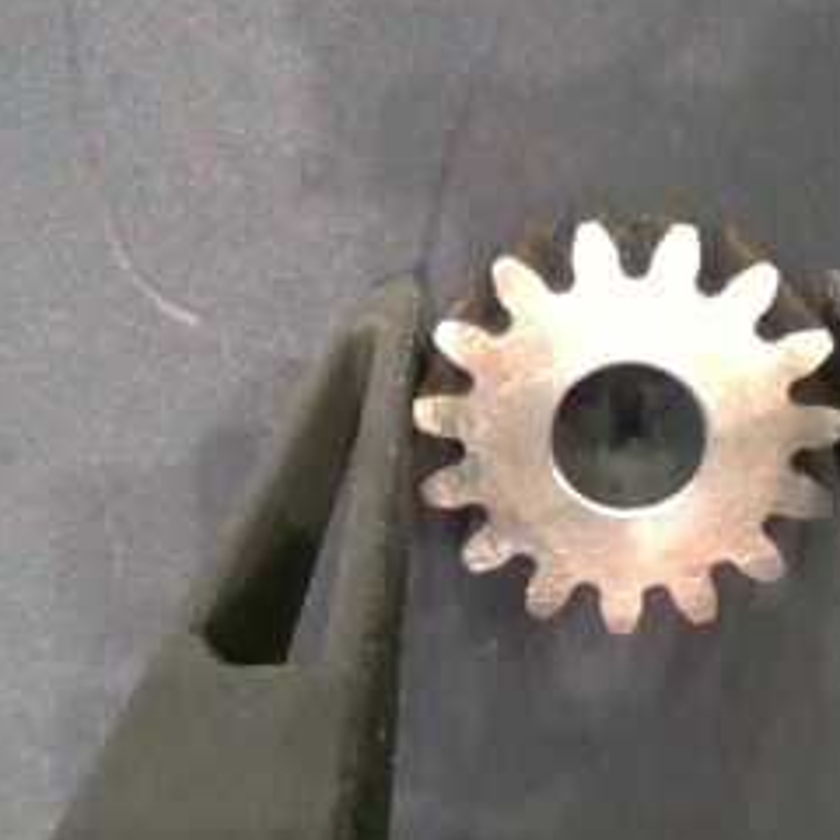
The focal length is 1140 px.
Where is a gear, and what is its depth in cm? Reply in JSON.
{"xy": [617, 530], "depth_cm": 11.6}
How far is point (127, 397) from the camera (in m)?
0.140
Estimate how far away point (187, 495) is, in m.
0.143
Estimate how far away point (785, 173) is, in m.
0.126
